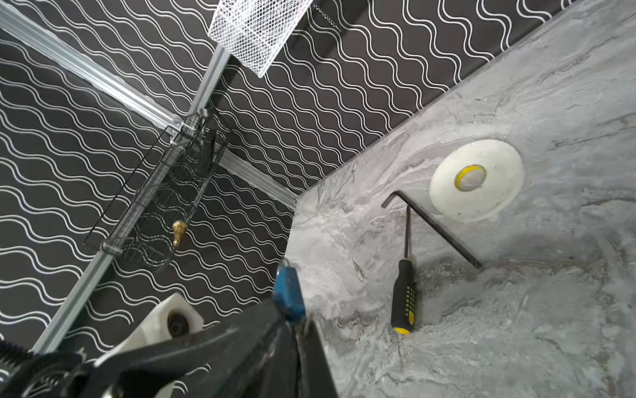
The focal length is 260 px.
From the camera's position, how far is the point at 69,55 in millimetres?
581

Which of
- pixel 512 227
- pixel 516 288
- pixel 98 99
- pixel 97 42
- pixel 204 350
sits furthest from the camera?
pixel 98 99

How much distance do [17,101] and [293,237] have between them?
0.695 meters

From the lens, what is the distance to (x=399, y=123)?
63.0 centimetres

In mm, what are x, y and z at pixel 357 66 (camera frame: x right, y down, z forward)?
(80, -264, 548)

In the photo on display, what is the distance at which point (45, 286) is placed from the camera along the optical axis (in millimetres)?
441

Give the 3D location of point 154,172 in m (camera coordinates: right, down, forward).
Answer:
(-0.420, -0.064, 0.627)

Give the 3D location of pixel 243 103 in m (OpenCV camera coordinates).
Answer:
(-0.201, -0.237, 0.661)

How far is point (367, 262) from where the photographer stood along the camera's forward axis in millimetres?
474

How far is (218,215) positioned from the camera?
2.366ft

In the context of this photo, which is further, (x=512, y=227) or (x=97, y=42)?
(x=97, y=42)

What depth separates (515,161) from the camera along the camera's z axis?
1.124 feet

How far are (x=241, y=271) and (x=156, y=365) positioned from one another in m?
0.642

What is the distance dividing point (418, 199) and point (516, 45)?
0.944ft

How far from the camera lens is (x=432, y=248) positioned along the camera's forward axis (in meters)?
0.388

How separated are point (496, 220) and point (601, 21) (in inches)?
10.82

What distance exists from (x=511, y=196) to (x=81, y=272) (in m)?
0.729

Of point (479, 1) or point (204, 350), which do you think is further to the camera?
point (479, 1)

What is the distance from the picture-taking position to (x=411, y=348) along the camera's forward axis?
0.347m

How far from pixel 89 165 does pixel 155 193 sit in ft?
0.480

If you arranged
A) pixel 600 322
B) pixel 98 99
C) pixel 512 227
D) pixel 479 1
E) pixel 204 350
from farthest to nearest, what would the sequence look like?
pixel 98 99 → pixel 479 1 → pixel 512 227 → pixel 600 322 → pixel 204 350

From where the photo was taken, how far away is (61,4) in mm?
512

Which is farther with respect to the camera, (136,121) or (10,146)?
(136,121)
